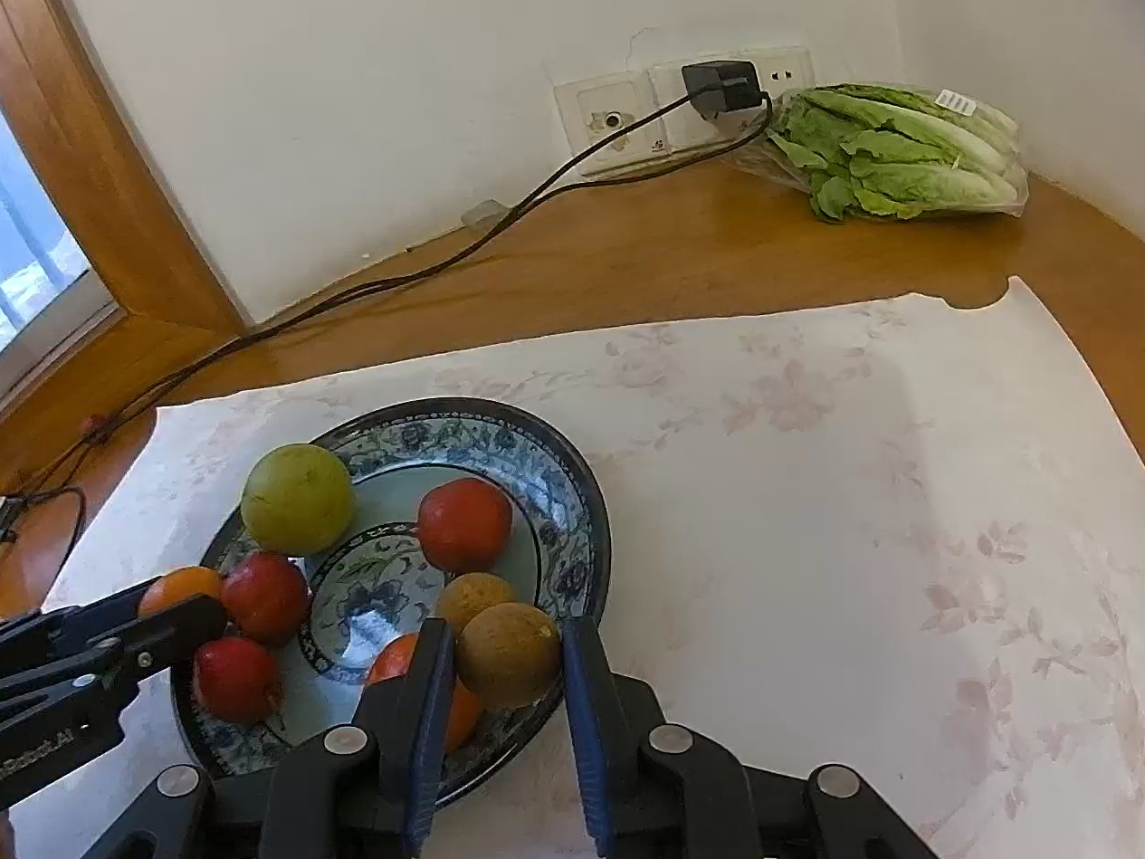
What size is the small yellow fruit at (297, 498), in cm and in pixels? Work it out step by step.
Real span ≈ 4.3 cm
Opposite edges: (297, 443), (297, 556)
Apparent span = 556 − 443 = 113 px
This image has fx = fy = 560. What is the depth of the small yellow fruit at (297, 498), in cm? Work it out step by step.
Depth = focal length × real span / apparent span = 560 × 4.3 / 113 = 21.3 cm
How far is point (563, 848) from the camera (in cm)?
12.6
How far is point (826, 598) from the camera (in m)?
0.14
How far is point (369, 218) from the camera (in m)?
0.44
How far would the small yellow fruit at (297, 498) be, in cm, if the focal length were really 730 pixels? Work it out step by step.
Depth = focal length × real span / apparent span = 730 × 4.3 / 113 = 27.8 cm
